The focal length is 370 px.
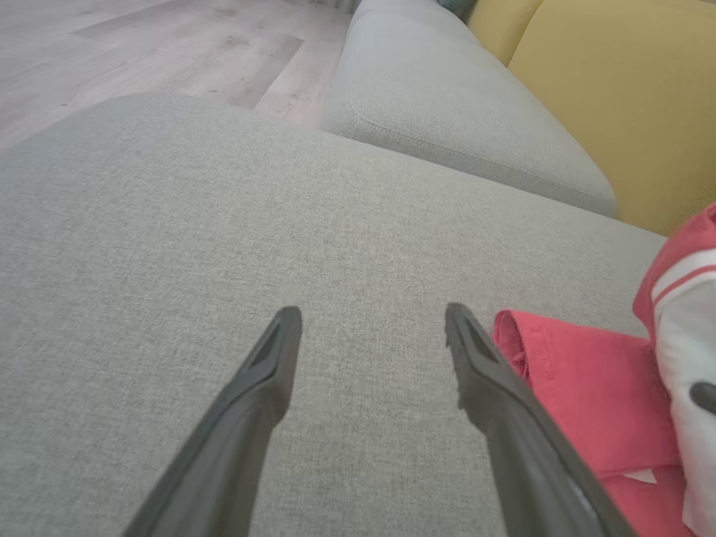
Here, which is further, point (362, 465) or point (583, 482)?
point (362, 465)

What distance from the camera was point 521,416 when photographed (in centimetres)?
6.7

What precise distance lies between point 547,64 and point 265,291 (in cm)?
131.5

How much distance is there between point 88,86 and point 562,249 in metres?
1.367

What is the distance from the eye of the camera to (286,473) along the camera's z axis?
0.497ft

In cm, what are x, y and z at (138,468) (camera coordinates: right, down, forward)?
(-8.7, 7.9, 14.1)

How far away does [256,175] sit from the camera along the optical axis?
0.981ft

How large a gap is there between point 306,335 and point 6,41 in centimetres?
168.7

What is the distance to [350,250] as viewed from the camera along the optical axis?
25.6 cm

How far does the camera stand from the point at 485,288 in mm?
261

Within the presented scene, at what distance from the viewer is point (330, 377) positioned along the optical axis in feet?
0.607

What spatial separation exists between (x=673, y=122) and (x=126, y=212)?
33.70 inches

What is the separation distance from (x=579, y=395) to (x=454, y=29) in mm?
1723

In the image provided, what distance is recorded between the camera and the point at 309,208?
0.922 ft

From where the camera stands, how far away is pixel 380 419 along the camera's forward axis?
0.176 metres

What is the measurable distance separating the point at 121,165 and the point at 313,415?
0.235 meters

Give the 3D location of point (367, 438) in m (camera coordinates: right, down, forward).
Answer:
(0.004, 0.081, 0.168)

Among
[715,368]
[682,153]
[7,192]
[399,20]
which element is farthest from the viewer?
[399,20]

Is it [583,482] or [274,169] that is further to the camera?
[274,169]

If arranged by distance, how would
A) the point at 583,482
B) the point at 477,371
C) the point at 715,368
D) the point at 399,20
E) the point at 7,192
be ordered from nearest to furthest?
the point at 583,482, the point at 477,371, the point at 715,368, the point at 7,192, the point at 399,20

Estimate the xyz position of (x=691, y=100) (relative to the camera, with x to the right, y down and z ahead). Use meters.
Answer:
(0.589, -0.299, 0.607)

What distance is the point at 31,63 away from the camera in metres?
1.123

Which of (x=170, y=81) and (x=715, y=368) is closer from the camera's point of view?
(x=715, y=368)
